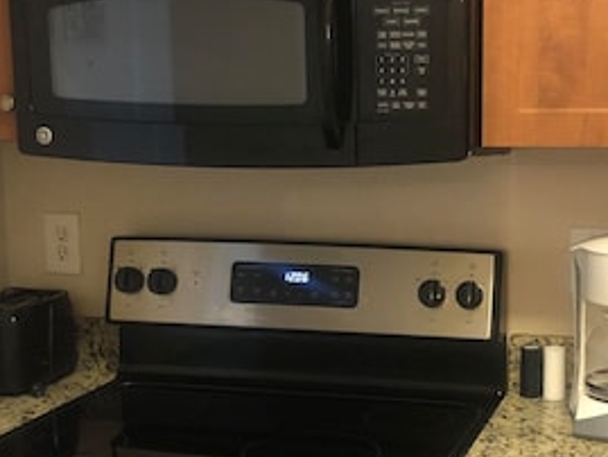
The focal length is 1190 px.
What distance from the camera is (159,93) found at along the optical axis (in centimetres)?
185

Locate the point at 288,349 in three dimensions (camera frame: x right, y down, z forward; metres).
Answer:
(-0.03, 0.22, 2.15)

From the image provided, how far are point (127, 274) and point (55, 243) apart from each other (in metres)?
0.19

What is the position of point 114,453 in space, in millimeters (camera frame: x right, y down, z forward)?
(-283, 338, 1802)

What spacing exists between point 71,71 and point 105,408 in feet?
1.89

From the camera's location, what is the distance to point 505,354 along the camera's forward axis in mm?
2027

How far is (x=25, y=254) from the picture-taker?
93.1 inches

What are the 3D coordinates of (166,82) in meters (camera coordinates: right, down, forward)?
(-0.21, -0.22, 1.85)

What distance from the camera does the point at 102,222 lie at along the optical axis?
2.31m

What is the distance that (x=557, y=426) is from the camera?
183cm

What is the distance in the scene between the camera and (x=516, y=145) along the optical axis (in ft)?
5.70

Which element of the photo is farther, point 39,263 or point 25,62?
point 39,263

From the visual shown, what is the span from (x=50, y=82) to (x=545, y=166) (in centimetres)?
82

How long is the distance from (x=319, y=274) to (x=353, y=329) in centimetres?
12

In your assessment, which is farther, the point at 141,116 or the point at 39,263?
the point at 39,263

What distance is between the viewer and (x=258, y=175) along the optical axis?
7.23 ft

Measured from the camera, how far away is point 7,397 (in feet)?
6.96

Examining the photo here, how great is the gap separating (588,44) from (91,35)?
29.7 inches

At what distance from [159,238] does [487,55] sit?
0.77 m

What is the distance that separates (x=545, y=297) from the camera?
2.05m

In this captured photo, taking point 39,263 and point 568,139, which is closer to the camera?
point 568,139
